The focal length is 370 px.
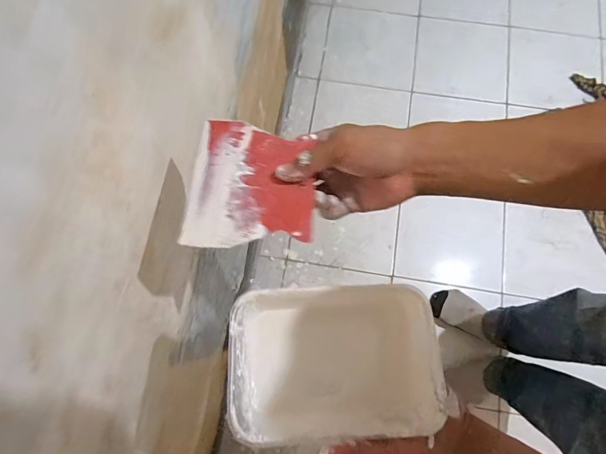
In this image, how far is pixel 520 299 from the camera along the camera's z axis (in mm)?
955

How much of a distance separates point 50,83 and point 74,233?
0.329ft

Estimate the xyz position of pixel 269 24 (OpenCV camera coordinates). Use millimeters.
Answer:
(-78, -470, 849)

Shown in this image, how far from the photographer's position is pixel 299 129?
118.4cm

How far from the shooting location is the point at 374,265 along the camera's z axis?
39.74 inches

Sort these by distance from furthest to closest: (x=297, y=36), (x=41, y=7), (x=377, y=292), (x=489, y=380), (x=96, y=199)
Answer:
(x=297, y=36) → (x=489, y=380) → (x=377, y=292) → (x=96, y=199) → (x=41, y=7)

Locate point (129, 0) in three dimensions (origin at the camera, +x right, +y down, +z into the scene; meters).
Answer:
(-0.137, -0.179, 0.289)

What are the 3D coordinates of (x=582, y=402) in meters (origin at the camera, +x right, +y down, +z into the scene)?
(0.532, 0.334, 0.696)

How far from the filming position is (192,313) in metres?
0.542

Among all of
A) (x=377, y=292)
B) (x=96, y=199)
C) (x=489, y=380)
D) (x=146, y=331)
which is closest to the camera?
(x=96, y=199)

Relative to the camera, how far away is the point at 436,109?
113.9 centimetres

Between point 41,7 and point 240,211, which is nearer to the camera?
point 41,7

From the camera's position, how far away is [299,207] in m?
0.318

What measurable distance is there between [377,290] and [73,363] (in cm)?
25.7

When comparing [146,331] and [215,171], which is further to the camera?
[146,331]

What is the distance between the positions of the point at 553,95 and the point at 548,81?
2.32 inches

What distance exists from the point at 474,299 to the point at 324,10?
102.1cm

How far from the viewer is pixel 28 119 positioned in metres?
0.214

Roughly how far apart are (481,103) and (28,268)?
3.995ft

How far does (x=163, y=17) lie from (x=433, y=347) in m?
0.385

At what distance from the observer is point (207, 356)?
67.8cm

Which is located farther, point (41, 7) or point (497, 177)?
point (497, 177)

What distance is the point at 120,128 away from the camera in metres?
0.296
